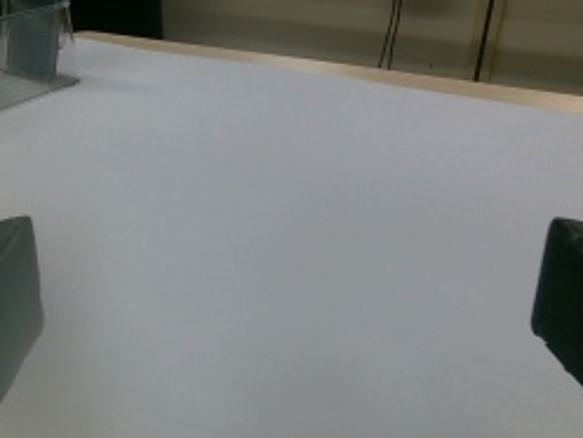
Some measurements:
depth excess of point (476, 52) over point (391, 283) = 1242 millimetres
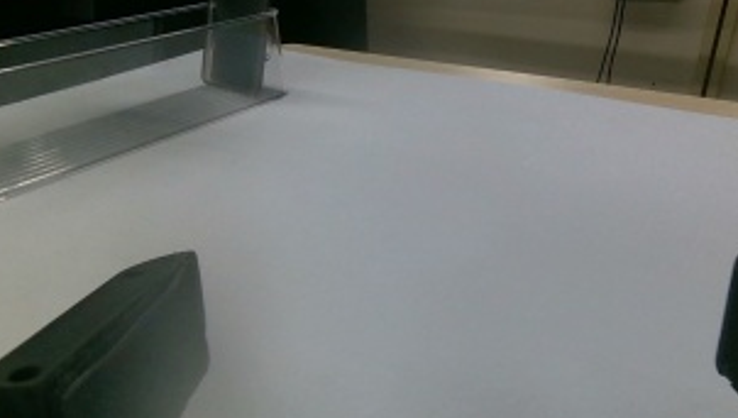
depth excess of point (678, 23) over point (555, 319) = 1106 millimetres
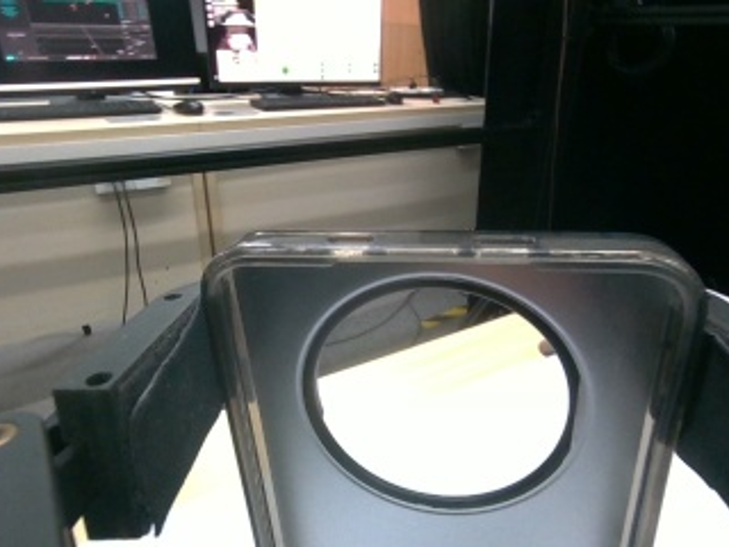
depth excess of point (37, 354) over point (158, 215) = 372 millimetres
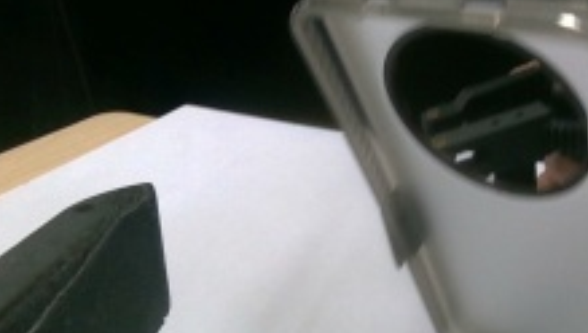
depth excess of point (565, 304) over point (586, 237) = 30 millimetres
